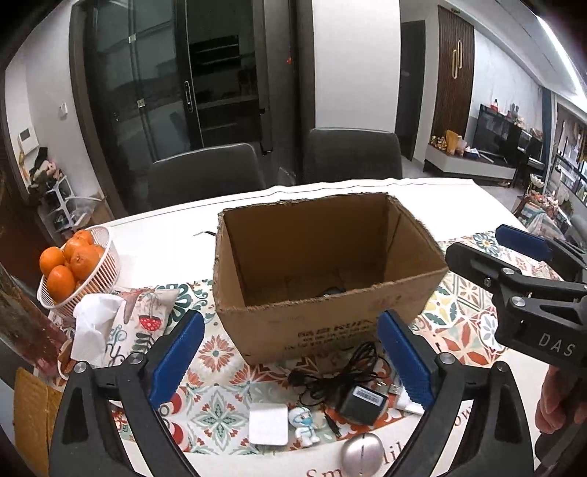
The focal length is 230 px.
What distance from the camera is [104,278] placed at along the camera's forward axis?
0.339 m

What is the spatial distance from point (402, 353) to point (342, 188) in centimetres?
56.3

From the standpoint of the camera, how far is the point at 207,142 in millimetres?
1743

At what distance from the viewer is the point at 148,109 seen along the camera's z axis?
3.335 feet

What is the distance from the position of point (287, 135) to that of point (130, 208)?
1365 millimetres

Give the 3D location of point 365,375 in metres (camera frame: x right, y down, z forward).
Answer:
(0.094, 0.160, 0.244)

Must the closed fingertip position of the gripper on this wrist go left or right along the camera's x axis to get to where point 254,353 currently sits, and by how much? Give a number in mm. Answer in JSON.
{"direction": "left", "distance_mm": 41}

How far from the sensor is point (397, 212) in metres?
0.277

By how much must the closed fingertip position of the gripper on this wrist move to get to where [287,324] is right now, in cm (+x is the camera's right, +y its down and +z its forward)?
(-0.3, 3.1, 6.1)

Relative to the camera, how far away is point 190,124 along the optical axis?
45.69 inches

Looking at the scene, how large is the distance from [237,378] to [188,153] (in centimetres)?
61.9

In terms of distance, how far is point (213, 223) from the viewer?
0.507 m

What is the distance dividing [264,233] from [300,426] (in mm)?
246

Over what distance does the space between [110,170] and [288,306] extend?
5.885 ft

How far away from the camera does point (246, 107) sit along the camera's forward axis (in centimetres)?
157.5

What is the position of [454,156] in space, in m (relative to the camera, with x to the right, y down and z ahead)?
(1.869, -1.065, 1.910)

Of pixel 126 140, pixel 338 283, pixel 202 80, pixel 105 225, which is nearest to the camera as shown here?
pixel 338 283

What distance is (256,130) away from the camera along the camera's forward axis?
178.5 centimetres

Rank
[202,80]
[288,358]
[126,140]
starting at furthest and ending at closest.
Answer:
1. [202,80]
2. [126,140]
3. [288,358]

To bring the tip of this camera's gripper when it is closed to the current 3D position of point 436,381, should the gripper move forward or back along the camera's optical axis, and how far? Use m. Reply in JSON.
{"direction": "back", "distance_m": 0.073}

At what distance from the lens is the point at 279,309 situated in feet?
0.566

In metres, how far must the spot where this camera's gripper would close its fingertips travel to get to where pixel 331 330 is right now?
0.109

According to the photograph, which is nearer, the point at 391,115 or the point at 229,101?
the point at 391,115

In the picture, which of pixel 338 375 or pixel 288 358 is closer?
pixel 338 375

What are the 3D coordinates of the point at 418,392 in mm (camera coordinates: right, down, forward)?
(48, 53, 61)

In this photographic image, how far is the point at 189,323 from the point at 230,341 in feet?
0.746

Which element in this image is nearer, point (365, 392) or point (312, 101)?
point (365, 392)
